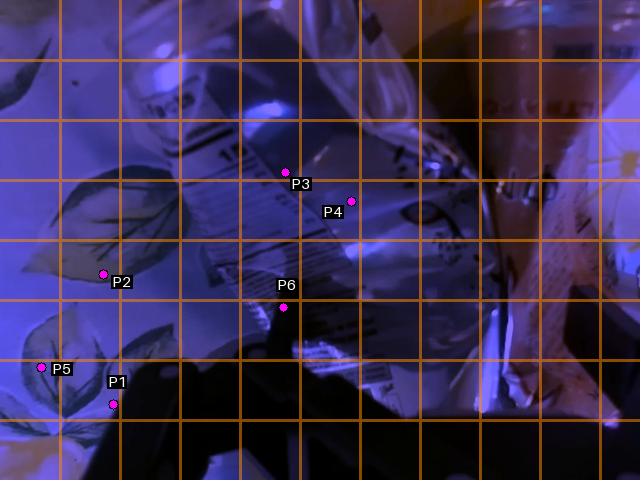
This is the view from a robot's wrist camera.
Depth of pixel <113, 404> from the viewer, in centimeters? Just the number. 17.9
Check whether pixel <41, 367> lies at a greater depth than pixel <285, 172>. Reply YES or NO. YES
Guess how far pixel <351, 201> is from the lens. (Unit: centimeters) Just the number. 13.0
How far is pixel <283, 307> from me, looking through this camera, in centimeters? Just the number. 14.1
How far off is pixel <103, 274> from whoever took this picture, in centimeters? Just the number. 16.2
